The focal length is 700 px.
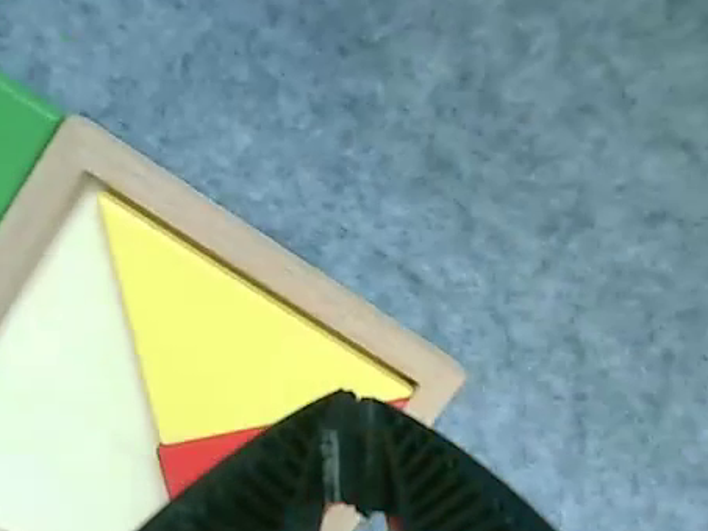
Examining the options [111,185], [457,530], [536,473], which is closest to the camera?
[457,530]

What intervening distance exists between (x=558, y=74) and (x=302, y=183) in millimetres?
74

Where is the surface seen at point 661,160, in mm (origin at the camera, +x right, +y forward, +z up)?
(84, 188, 29)

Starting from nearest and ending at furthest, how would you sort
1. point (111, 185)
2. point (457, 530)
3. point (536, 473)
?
1. point (457, 530)
2. point (111, 185)
3. point (536, 473)

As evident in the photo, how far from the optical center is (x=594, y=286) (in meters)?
0.19

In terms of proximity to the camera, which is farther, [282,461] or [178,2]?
[178,2]

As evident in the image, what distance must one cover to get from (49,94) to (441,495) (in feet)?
0.48

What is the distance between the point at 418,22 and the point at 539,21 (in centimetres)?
3.2

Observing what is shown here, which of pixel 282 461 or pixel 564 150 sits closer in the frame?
pixel 282 461

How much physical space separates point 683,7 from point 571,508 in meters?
0.14

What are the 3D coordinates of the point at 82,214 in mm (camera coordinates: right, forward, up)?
(-70, 188, 13)

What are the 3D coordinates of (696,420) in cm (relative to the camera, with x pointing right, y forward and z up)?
(10.0, 19.9, -4.5)

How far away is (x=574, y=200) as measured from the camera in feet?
0.62

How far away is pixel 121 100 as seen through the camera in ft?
0.61

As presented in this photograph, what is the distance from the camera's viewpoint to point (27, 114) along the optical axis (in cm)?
17.8

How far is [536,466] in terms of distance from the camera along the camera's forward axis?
20.2 centimetres

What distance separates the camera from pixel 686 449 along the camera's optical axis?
20.1 centimetres

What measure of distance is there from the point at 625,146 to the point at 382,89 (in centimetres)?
6.8

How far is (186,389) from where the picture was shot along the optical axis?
18.9 cm

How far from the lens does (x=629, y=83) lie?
185 mm

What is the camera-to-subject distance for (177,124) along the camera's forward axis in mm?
186

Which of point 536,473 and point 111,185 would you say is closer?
point 111,185

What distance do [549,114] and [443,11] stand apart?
0.04 metres
